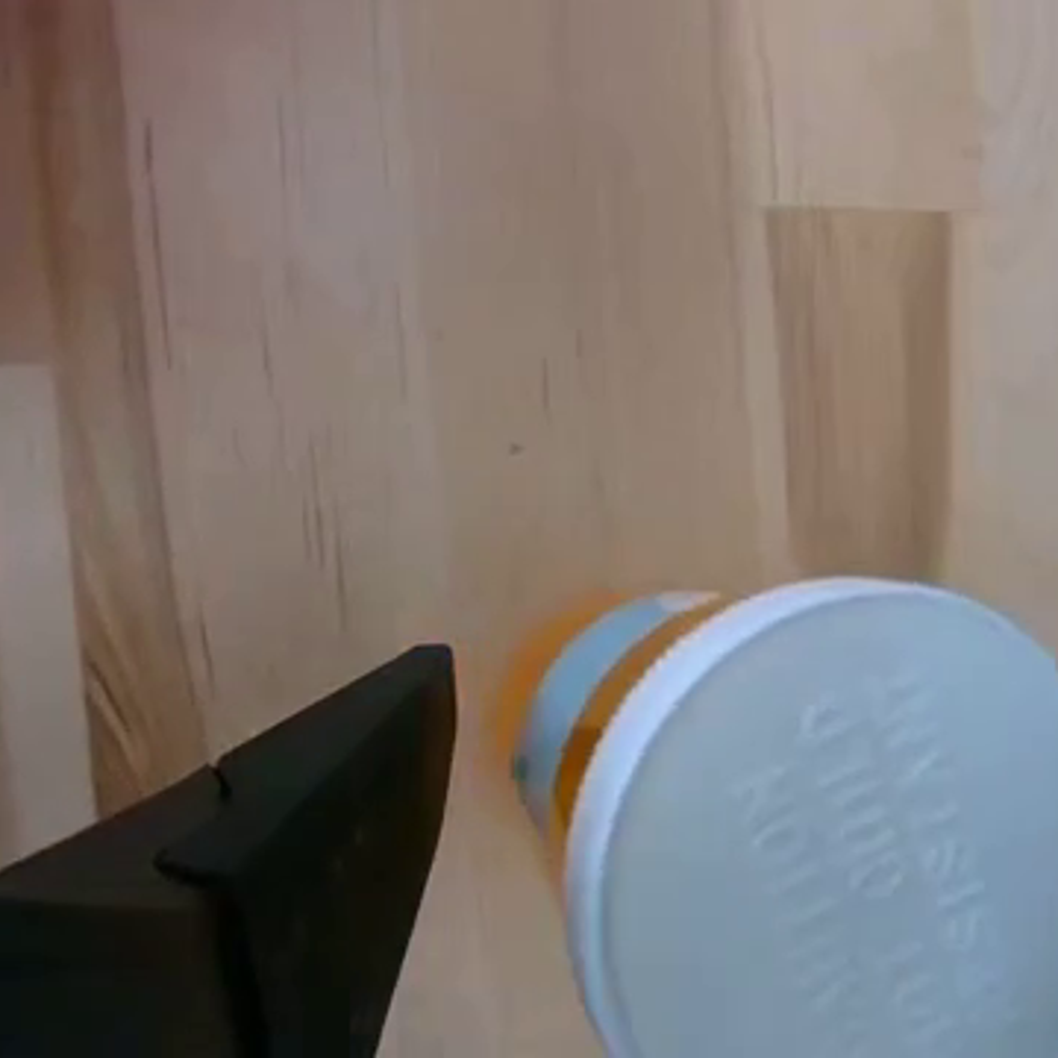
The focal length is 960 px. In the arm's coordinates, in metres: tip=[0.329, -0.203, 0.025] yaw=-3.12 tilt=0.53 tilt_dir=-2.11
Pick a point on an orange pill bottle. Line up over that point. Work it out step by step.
Orange pill bottle: pixel (824, 809)
Spot straight below the gripper: (726, 704)
Offset right in the picture: about -0.008 m (as if seen from straight overhead; perspective puts the point's pixel right of the landing spot)
Offset up in the picture: about -0.005 m
Picture right, in the arm's axes = (cos(yaw), sin(yaw)) = (cos(-3.12), sin(-3.12)) = (-1.000, -0.022)
Picture up, in the arm's axes = (-sin(yaw), cos(yaw)) = (0.022, -1.000)
Move = offset right * picture right + offset up * picture up = -0.008 * (-1.000, -0.022) + (-0.005) * (0.022, -1.000) = (0.008, 0.005) m
Goal = tip + move = (0.329, -0.203) + (0.008, 0.005) = (0.337, -0.198) m
Length of the move = sqrt(0.008^2 + 0.005^2) = 0.009 m
Lined up to begin with (within 0.02 m)? 0.009 < 0.02, so yes
